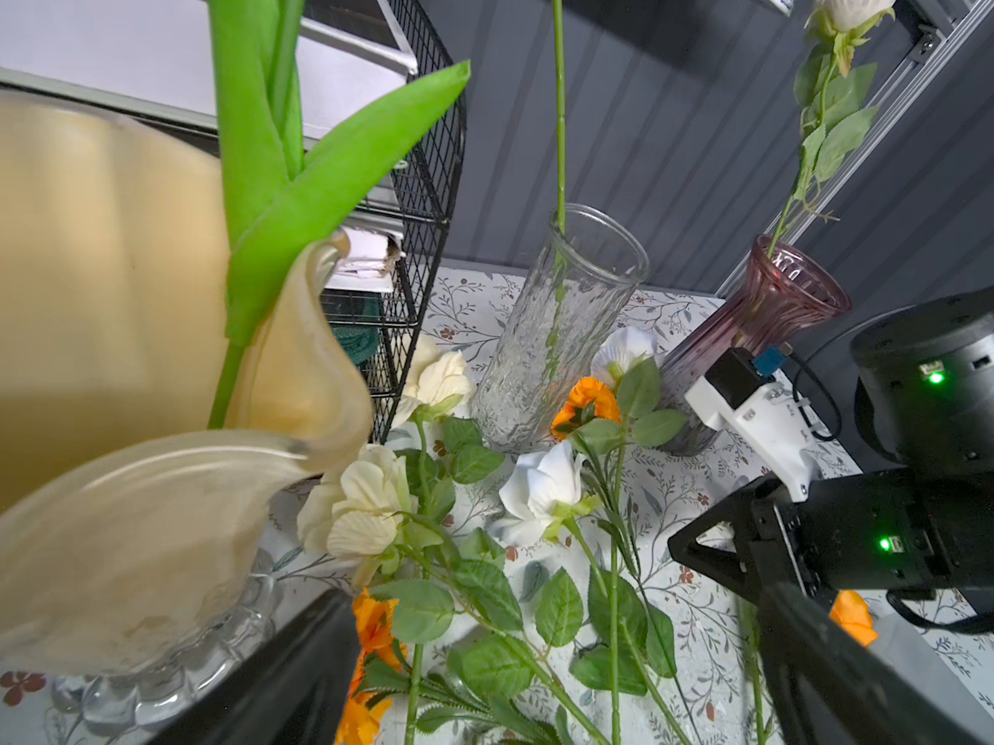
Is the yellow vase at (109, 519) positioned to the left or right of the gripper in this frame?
The yellow vase at (109, 519)? left.
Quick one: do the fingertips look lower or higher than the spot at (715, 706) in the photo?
In the photo, the fingertips appear higher than the spot at (715, 706).
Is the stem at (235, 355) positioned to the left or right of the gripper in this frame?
The stem at (235, 355)? left.
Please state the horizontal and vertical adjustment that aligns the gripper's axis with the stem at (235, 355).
Aligning the claw with the stem at (235, 355) in gripper coordinates takes 109 millimeters left and 27 millimeters up.
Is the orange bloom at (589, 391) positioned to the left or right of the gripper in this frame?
The orange bloom at (589, 391)? right.
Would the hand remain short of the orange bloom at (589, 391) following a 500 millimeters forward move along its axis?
no
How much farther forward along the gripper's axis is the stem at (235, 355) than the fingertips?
68 millimeters more.
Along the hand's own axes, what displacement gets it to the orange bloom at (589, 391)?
Move 33 millimeters right, 103 millimeters down and 272 millimeters forward.
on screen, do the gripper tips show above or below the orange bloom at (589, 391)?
In the shot, the gripper tips are below the orange bloom at (589, 391).
